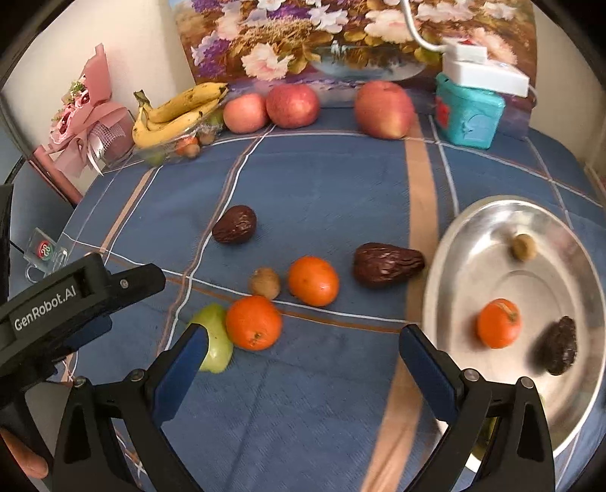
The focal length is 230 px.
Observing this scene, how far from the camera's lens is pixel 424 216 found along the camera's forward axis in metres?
0.180

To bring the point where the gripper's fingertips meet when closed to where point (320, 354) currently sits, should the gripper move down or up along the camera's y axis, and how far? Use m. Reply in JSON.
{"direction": "down", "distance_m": 0.030}

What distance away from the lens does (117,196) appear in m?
0.347

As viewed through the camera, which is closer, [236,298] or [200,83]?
[236,298]

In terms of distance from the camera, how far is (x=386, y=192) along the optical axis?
0.658 ft

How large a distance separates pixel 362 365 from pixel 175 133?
1.248 ft

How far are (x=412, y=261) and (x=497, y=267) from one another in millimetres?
92

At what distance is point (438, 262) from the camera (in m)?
0.134

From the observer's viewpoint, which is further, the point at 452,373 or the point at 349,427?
the point at 349,427

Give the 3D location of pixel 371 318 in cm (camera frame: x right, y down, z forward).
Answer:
(5.0, 4.2, 15.8)

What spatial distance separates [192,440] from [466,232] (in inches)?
10.93

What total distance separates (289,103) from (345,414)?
337mm

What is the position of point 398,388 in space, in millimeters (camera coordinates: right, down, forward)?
(66, 87, 131)

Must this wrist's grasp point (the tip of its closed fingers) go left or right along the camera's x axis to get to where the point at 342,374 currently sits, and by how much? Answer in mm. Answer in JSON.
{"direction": "right", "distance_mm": 27}

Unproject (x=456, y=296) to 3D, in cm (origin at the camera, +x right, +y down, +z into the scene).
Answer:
(11.8, 2.8, 14.7)

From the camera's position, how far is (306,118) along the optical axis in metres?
0.274

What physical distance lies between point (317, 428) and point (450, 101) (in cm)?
35.1

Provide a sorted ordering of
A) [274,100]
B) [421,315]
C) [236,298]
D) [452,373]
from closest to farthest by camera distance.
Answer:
[452,373], [421,315], [236,298], [274,100]

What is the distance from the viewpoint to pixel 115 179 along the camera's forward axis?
401mm

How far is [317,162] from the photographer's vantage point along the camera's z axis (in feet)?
0.790

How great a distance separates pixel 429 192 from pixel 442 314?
11.7 cm

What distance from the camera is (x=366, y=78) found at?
252mm

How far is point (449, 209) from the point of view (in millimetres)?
176

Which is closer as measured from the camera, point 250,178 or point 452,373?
point 452,373

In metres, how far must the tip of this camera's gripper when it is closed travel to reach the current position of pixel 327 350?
0.041

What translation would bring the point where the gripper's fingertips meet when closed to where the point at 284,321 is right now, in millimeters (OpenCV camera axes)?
(-14, 10, 42)

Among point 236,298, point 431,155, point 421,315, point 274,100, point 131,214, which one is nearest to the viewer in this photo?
point 421,315
